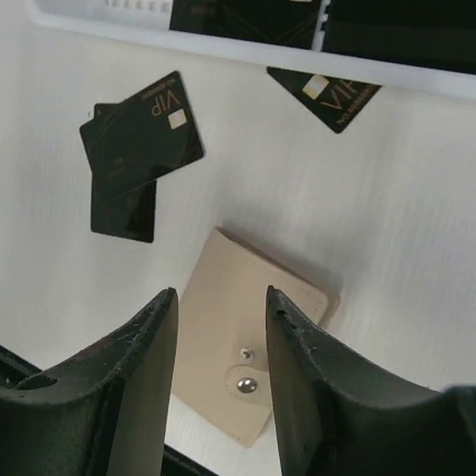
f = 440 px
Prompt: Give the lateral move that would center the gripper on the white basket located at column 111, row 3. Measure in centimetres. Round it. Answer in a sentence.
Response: The lateral offset of the white basket from the gripper fingertips is 7 cm left.

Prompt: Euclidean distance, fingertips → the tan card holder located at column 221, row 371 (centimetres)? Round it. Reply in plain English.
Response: Distance from the fingertips to the tan card holder: 11 cm.

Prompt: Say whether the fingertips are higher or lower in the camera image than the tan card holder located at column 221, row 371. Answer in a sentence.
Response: In the camera image, the fingertips appear higher than the tan card holder located at column 221, row 371.

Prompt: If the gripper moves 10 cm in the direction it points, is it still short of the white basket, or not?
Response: yes

